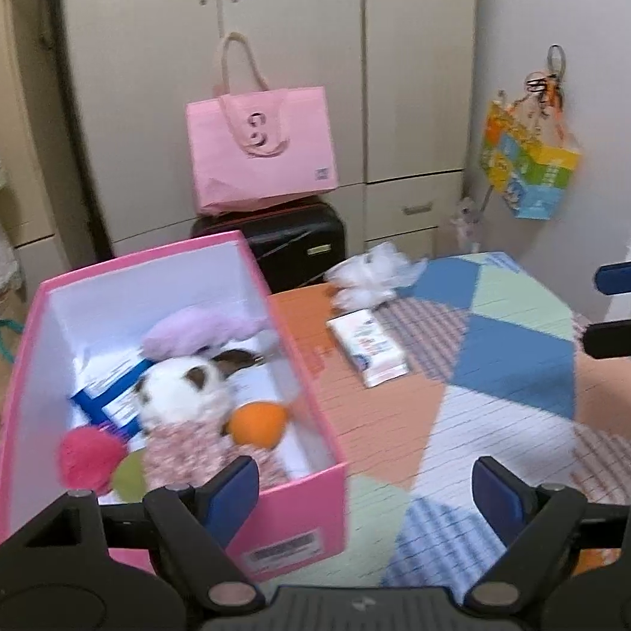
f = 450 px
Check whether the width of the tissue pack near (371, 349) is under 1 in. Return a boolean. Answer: false
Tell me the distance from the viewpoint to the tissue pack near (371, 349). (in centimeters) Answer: about 42.1 cm
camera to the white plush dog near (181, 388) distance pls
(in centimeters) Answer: about 31.4 cm
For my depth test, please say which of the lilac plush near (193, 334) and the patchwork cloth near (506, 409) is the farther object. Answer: the patchwork cloth
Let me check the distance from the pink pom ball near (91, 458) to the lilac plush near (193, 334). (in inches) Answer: about 5.1 in
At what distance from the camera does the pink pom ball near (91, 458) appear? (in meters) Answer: about 0.297 m
